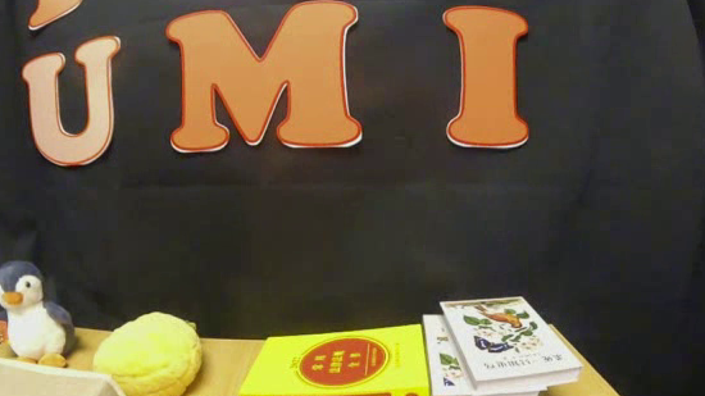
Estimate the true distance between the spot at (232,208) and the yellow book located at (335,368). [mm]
About 402 mm.
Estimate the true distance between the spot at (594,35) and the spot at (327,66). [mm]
About 559 mm.
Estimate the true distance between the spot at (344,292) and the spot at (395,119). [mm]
About 383 mm.
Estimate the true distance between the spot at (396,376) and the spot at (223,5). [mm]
About 793 mm.
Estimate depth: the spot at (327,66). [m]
Estimated at 0.722 m.
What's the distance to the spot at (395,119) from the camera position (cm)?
I'd estimate 74.2 cm.
